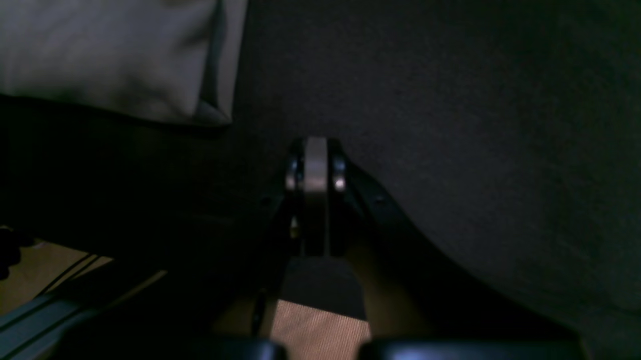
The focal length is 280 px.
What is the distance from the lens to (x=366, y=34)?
0.17 meters

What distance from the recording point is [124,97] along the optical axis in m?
0.17

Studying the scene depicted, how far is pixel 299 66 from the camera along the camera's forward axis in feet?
0.56

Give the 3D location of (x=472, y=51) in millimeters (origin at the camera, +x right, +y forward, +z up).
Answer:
(93, 168, 79)

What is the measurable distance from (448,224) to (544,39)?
127mm

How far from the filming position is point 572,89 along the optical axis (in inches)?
6.66

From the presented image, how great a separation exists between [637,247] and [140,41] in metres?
0.34

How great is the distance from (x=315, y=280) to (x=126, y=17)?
202 millimetres

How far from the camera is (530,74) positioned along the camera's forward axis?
0.17 meters

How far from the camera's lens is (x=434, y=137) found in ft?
0.57

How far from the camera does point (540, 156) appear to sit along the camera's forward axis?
0.575ft

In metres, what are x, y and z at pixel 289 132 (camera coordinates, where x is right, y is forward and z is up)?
(-0.020, 0.177, 0.031)

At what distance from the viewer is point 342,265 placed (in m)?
0.19

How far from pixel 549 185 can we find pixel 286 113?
6.96 inches

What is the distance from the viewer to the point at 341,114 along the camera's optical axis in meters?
0.17

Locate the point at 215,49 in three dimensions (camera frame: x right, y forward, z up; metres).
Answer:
(-0.065, 0.168, 0.080)

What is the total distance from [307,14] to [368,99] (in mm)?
64

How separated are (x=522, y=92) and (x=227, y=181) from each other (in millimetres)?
197
